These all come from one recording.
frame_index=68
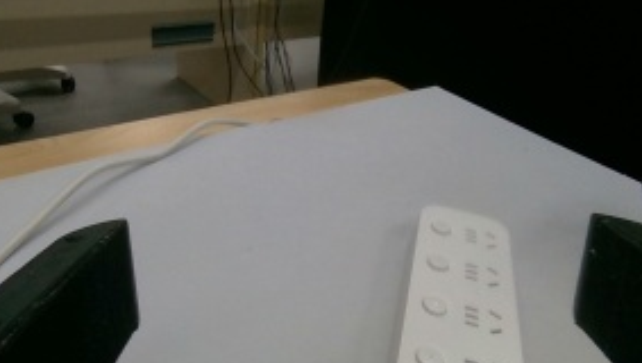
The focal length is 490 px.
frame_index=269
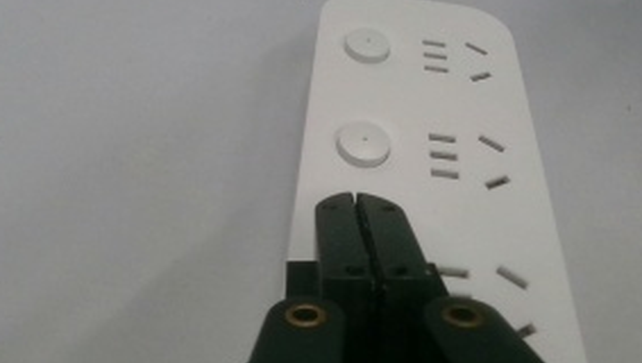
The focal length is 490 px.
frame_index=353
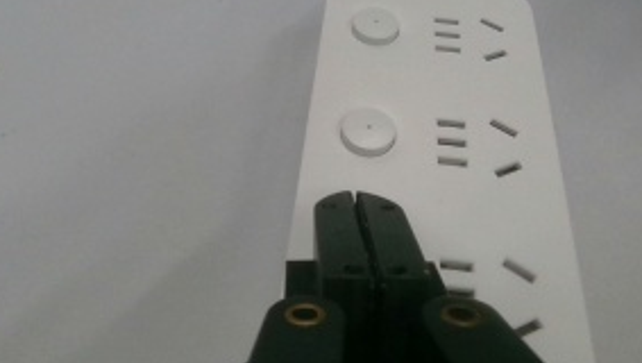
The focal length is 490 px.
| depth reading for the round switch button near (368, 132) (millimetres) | 129 |
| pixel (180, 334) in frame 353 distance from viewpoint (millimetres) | 129 |
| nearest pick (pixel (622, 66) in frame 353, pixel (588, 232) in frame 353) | pixel (588, 232) in frame 353 |
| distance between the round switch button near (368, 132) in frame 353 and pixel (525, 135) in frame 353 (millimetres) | 43 |
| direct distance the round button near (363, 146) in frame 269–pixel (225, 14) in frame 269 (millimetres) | 113 |
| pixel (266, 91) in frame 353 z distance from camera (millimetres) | 178 |
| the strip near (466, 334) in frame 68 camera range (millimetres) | 276 |
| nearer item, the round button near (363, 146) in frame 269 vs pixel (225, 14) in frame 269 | round button near (363, 146) in frame 269 |
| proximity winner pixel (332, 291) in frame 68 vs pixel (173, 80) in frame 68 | pixel (332, 291) in frame 68 |
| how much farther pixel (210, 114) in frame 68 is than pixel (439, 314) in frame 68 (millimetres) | 293 |
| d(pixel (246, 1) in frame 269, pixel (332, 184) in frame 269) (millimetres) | 127 |
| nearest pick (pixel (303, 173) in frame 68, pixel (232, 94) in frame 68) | pixel (303, 173) in frame 68 |
